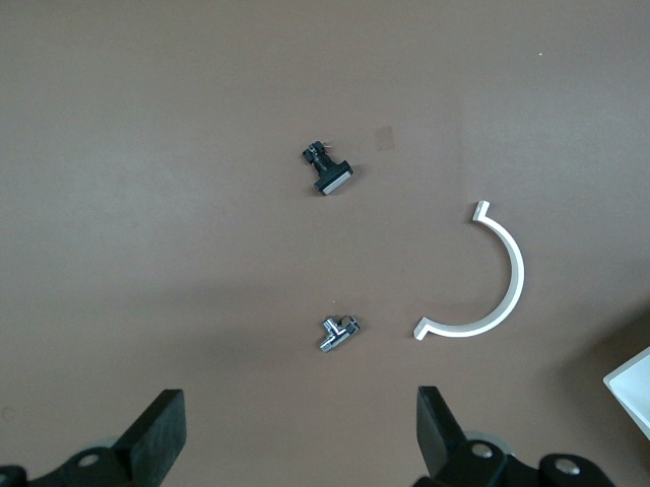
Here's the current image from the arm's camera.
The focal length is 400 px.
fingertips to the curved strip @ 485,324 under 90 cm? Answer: Yes.
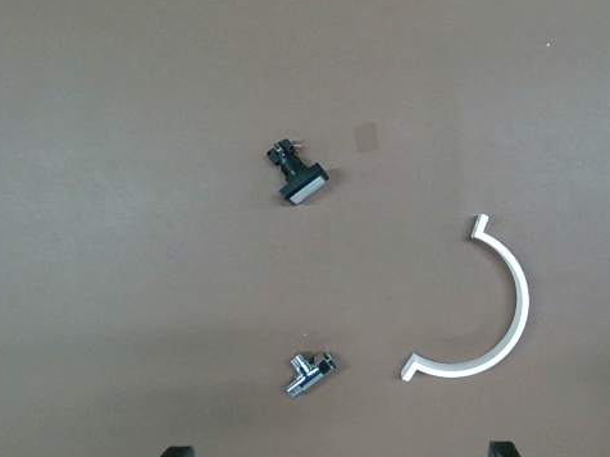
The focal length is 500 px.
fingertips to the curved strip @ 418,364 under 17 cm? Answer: No.
